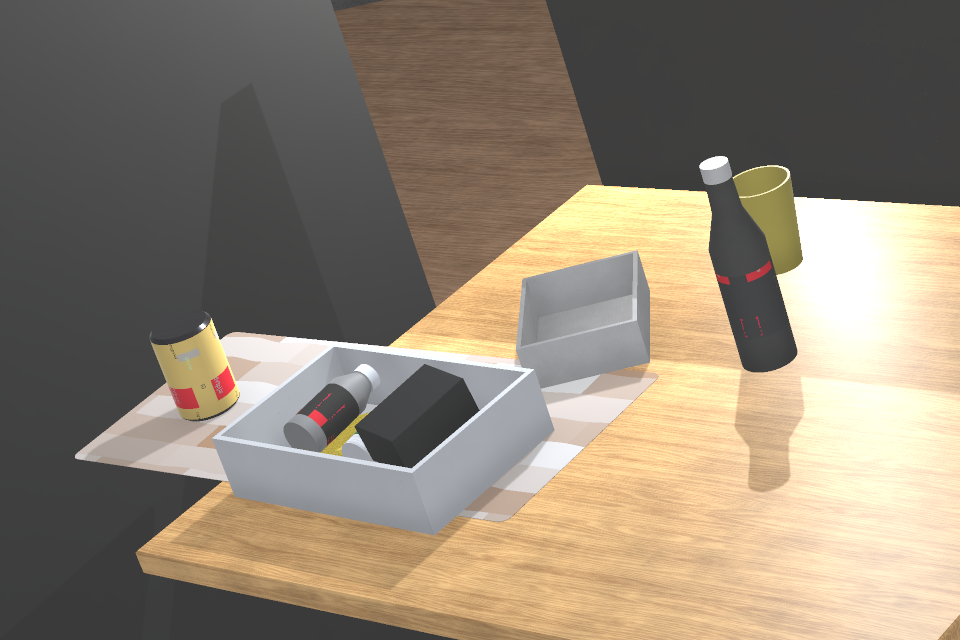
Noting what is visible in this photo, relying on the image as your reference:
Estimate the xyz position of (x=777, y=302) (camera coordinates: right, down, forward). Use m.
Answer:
(0.307, -0.018, 2.842)

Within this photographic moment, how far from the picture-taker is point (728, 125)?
3282mm

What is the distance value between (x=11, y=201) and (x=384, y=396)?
0.525 metres

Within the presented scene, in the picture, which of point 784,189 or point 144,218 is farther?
point 144,218

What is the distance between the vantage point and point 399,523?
110.15 inches

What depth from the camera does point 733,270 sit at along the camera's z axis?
281.5 centimetres

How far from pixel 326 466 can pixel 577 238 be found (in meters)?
0.598

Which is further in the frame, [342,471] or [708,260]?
[708,260]

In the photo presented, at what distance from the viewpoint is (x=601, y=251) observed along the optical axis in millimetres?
3247

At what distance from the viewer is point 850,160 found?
318.9cm

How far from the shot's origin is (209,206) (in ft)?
11.307

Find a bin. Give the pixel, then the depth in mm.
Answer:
[585, 320], 3089 mm

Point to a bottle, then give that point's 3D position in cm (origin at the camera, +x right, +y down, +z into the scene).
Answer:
(746,275), at (27.2, -4.5, 281.5)

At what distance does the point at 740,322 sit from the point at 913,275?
0.231 metres

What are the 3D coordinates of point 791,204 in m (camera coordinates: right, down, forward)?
(0.342, -0.127, 3.028)

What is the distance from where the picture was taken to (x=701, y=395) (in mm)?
2862

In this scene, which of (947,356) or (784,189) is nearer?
(947,356)

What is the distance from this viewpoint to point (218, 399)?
315.1cm

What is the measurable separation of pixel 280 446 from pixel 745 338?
0.496m
